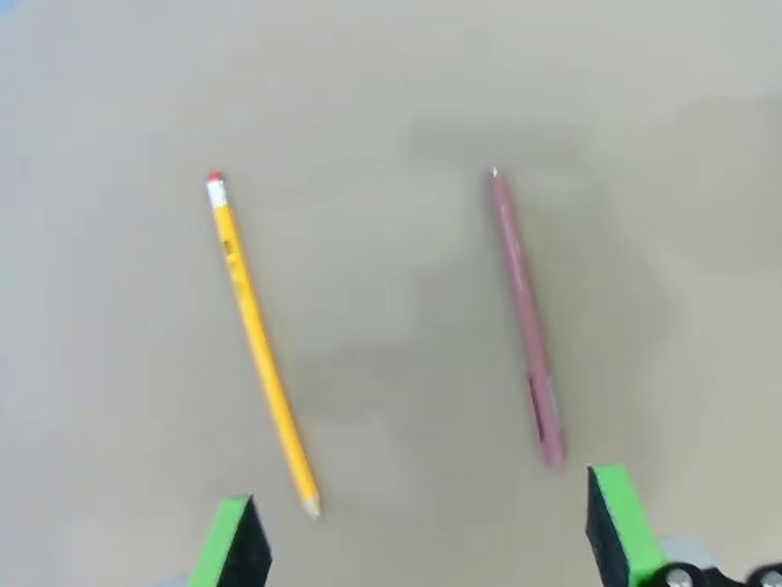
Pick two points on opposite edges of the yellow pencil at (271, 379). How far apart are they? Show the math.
Real span ≈ 18.4 cm
Endpoints: (209, 175), (314, 517)
Apparent span = √((314 − 209)² + (517 − 175)²) = 358 px
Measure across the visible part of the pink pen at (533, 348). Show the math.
Real span ≈ 14.2 cm
Endpoints: (501, 176), (556, 467)
Apparent span = √((556 − 501)² + (467 − 176)²) = 296 px
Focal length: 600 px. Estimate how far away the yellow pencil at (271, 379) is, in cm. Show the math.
Depth = focal length × real span / apparent span = 600 × 18.4 / 358 = 30.8 cm
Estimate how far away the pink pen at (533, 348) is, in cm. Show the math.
Depth = focal length × real span / apparent span = 600 × 14.2 / 296 = 28.8 cm
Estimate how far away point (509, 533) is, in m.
0.293
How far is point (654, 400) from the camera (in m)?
0.274
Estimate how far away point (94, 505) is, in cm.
32.4
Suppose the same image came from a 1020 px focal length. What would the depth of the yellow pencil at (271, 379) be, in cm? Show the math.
Depth = focal length × real span / apparent span = 1020 × 18.4 / 358 = 52.4 cm
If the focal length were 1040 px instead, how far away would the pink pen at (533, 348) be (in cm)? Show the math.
Depth = focal length × real span / apparent span = 1040 × 14.2 / 296 = 49.9 cm
